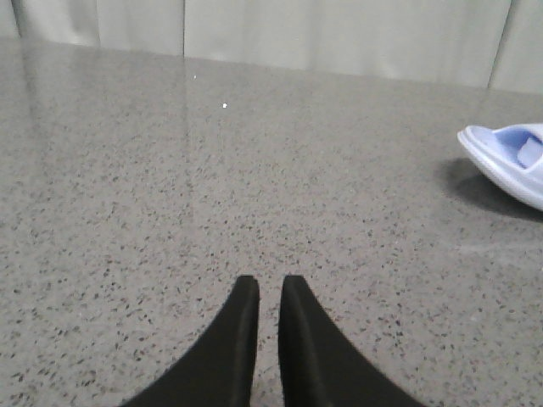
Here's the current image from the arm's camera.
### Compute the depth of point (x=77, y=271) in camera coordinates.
Roughly 206 millimetres.

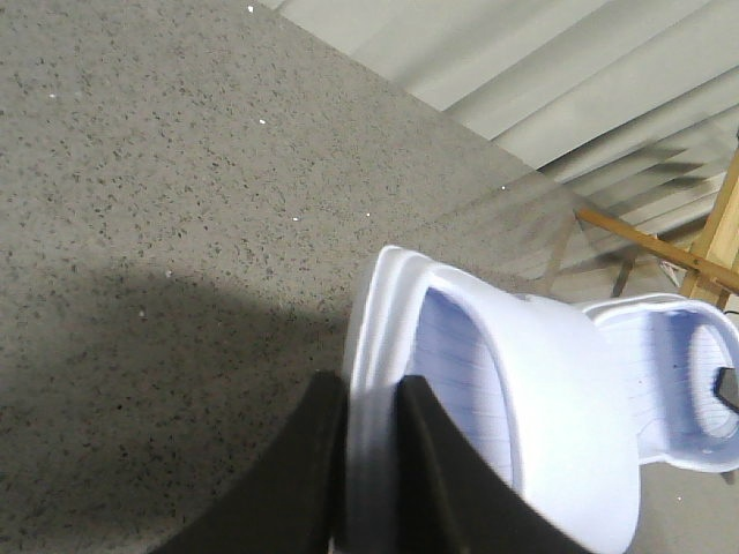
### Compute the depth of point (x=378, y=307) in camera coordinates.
Roughly 131 millimetres.

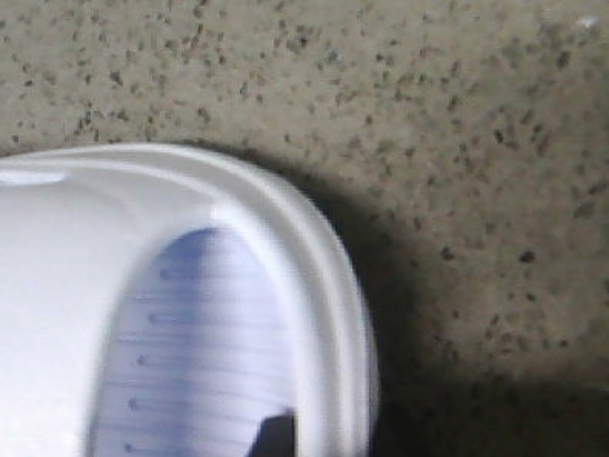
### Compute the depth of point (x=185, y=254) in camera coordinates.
Roughly 133 millimetres.

